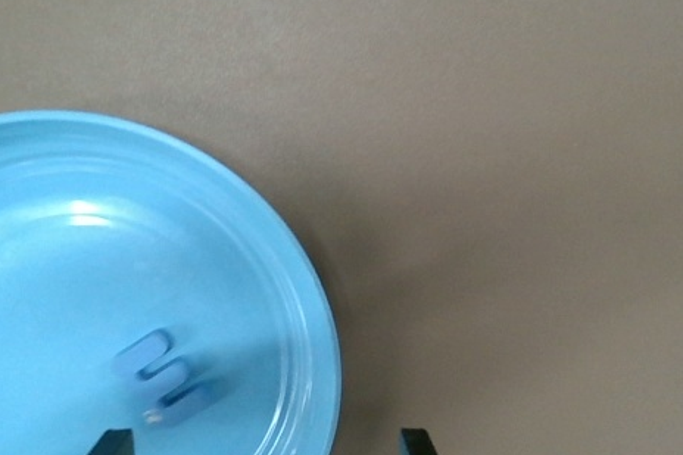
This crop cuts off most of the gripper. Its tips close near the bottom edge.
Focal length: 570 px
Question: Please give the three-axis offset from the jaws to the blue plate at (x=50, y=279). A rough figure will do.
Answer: left: 8 centimetres, then up: 4 centimetres, then forward: 5 centimetres

